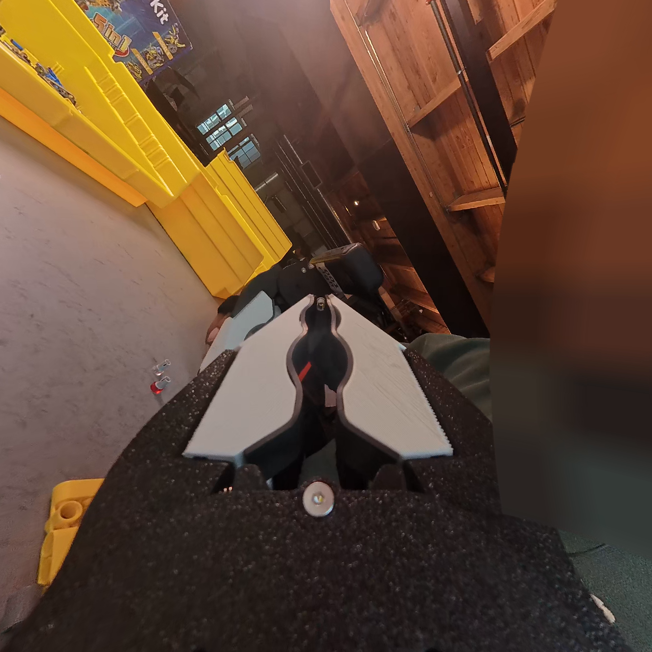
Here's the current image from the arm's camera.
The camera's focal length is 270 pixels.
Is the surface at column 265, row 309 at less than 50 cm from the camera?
Yes
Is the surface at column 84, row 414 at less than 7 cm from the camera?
No
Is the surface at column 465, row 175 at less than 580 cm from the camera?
Yes
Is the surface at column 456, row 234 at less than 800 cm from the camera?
Yes
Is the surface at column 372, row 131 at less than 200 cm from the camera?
No
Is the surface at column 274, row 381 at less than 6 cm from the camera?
No
